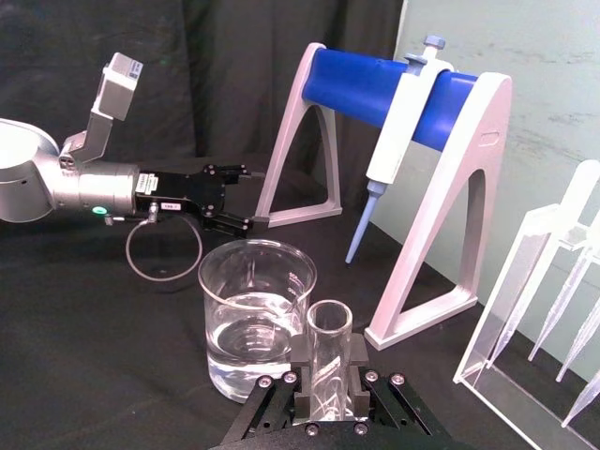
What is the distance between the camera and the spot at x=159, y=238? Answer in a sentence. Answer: The picture puts the spot at x=159, y=238 at a depth of 538 mm.
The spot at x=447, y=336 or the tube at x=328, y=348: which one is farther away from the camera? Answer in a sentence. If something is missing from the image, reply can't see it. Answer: Between the spot at x=447, y=336 and the tube at x=328, y=348, the one lying at greater depth is the spot at x=447, y=336.
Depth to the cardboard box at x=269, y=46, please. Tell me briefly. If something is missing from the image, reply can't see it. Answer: can't see it
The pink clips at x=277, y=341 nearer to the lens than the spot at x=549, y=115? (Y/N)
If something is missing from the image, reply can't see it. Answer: can't see it
